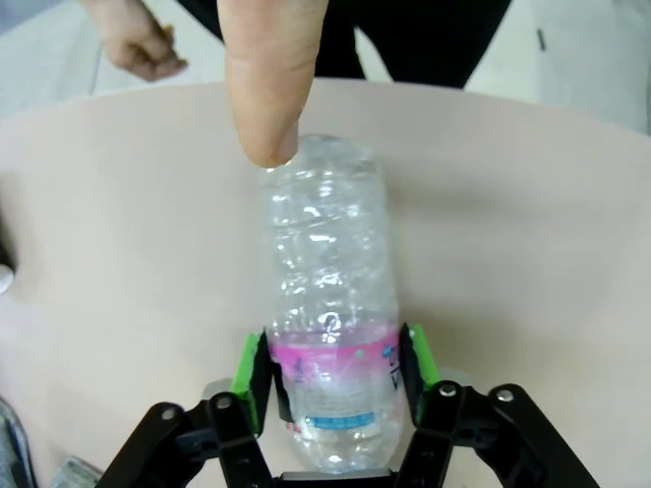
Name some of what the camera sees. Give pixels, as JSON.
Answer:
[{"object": "small clear bottle", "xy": [332, 254]}]

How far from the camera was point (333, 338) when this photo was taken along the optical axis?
0.425 ft

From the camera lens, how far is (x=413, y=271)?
172mm

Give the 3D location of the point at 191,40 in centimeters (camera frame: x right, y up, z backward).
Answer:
(-48.0, 78.6, -116.1)

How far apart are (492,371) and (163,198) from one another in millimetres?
201

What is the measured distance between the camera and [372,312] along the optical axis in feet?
0.440

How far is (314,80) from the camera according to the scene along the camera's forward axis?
183 millimetres

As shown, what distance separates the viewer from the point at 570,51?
91.8 cm

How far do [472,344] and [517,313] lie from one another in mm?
27

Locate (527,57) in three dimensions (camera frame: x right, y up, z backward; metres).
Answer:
(0.663, 0.633, -0.956)

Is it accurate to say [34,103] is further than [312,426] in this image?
Yes

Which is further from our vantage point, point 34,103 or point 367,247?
point 34,103

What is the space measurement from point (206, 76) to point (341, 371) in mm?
1266

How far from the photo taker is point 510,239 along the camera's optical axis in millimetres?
162

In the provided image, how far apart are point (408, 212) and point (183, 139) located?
0.133 metres

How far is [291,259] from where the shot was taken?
0.437 feet

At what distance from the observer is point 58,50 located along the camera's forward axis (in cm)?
138.7

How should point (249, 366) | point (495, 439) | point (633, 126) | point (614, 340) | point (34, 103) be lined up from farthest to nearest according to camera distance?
point (34, 103)
point (633, 126)
point (614, 340)
point (249, 366)
point (495, 439)
